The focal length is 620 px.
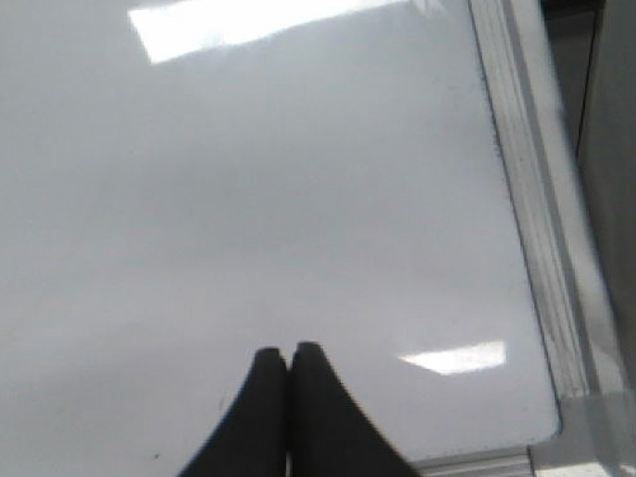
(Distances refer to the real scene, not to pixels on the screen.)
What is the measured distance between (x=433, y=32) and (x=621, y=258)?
0.294 ft

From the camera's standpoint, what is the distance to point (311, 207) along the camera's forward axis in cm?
19.8

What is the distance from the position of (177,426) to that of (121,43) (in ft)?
0.412

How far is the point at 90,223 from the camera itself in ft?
0.657

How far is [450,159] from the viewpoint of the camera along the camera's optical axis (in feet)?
0.645

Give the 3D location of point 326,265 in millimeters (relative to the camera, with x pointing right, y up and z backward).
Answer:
(3, -8, -195)

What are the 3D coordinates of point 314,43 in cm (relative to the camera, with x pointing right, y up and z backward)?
(-0.1, 6.4, -20.4)

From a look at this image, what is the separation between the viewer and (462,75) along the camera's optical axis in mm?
200

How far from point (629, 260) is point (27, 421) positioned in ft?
0.605

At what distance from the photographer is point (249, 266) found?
0.644 ft

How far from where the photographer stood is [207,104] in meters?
0.203

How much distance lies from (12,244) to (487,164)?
154 millimetres

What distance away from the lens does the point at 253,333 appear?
0.636 feet

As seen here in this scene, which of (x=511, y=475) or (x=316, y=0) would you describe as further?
(x=316, y=0)

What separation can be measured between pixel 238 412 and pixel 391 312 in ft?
0.356

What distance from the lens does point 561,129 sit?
191 mm

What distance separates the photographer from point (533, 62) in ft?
0.640

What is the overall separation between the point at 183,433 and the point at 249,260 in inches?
2.21

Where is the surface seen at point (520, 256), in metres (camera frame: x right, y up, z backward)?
(0.061, -0.005, -0.191)
